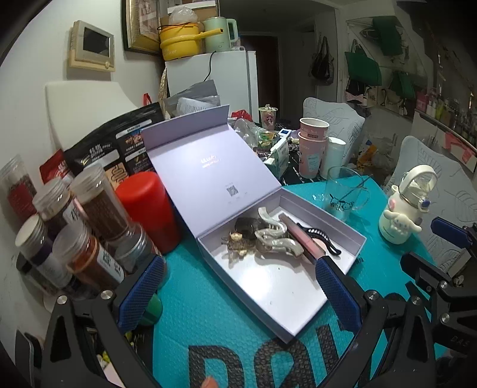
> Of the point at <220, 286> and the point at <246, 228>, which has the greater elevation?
The one that's higher is the point at <246, 228>.
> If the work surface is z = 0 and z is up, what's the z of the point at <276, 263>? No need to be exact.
Measured up from the work surface, the point at <276, 263> is at 0 cm.
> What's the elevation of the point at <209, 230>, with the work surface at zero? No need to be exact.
The point at <209, 230> is 6 cm above the work surface.
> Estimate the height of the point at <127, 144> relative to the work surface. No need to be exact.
Relative to the work surface, the height of the point at <127, 144> is 20 cm.
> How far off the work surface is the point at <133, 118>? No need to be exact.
Relative to the work surface, the height of the point at <133, 118> is 25 cm.
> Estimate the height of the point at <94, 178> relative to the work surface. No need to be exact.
The point at <94, 178> is 22 cm above the work surface.
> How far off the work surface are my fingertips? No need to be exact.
To bring its tips level with the work surface, the hand must descend 19 cm.
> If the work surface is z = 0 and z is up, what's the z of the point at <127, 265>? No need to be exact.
The point at <127, 265> is 9 cm above the work surface.
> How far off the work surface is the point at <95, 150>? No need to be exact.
Measured up from the work surface, the point at <95, 150> is at 22 cm.
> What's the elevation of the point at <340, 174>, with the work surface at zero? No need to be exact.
Relative to the work surface, the height of the point at <340, 174> is 9 cm.
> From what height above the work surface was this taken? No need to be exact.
The camera is 30 cm above the work surface.
